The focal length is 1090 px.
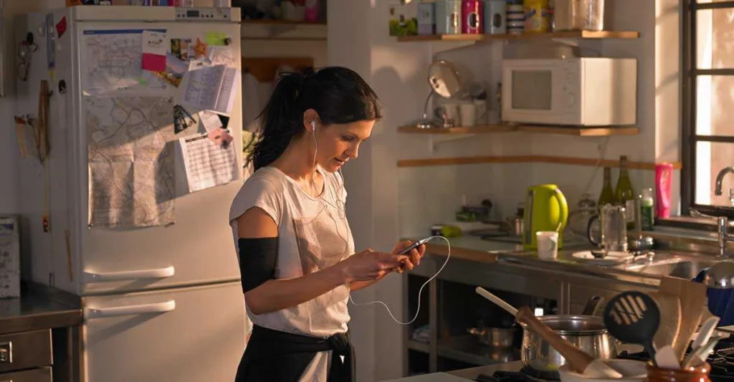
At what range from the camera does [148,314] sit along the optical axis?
3834 millimetres

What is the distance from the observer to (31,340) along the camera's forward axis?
3602 mm

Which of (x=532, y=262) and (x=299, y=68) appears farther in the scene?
(x=299, y=68)

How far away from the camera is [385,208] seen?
460 centimetres

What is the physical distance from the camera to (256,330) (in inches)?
97.9

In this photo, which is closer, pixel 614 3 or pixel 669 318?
pixel 669 318

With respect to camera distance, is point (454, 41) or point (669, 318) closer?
point (669, 318)

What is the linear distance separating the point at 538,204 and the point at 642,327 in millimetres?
2462

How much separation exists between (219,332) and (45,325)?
0.65m

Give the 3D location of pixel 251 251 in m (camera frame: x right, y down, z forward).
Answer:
(-0.25, 0.13, 2.36)

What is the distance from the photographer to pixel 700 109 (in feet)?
14.3

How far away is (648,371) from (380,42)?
294cm

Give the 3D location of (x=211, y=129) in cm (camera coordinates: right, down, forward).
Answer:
(-55, -22, 391)

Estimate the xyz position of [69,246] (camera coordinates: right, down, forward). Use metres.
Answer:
(-1.03, 0.19, 3.80)

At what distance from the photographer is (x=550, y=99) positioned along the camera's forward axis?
4344 millimetres

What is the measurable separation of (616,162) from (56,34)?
2.24 m

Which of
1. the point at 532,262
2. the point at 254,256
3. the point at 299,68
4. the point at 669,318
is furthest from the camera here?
the point at 299,68

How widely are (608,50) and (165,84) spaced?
181cm

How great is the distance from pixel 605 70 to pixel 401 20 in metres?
0.88

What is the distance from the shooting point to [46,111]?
3.90m

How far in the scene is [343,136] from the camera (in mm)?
2484

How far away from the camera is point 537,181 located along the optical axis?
4.88 m

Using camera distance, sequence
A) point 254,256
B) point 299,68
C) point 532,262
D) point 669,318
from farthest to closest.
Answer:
point 299,68, point 532,262, point 254,256, point 669,318
